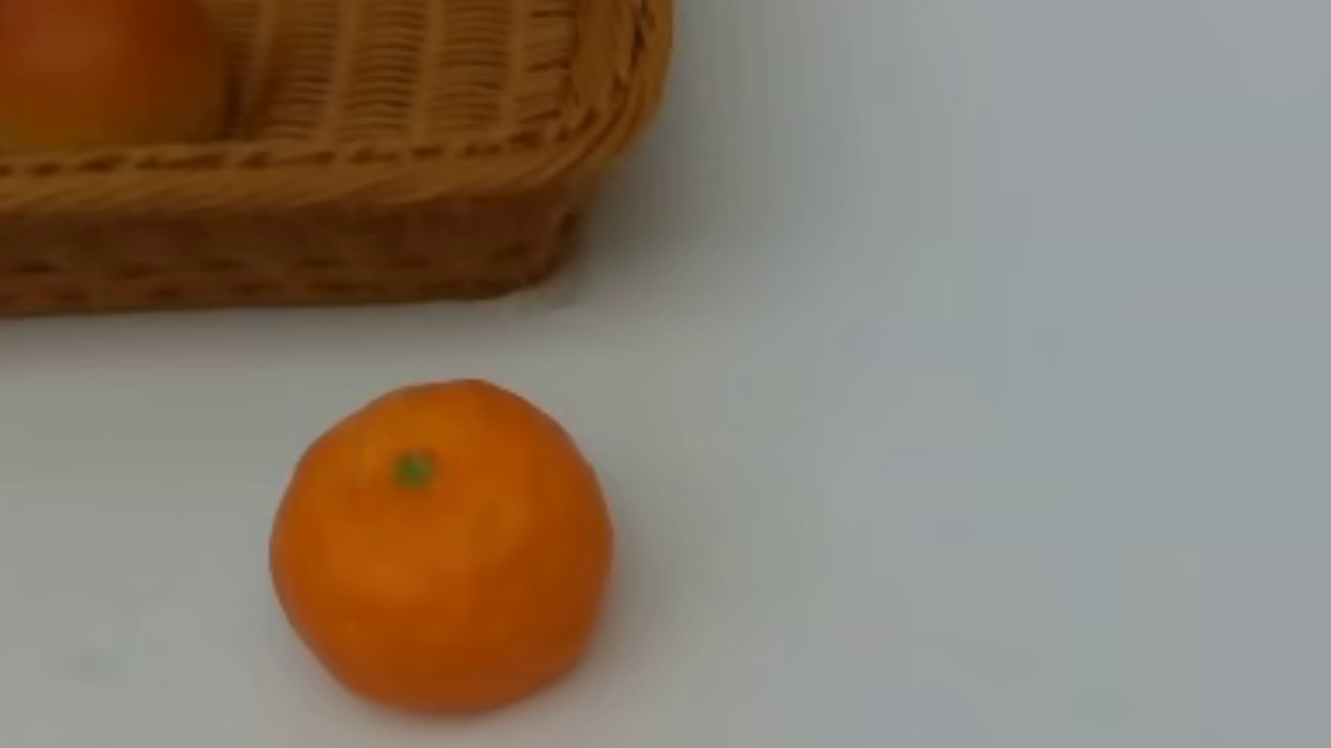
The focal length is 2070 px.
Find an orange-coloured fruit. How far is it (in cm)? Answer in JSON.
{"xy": [446, 522], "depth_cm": 41.8}
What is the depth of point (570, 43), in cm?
61.5
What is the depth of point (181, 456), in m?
0.516
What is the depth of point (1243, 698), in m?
0.440
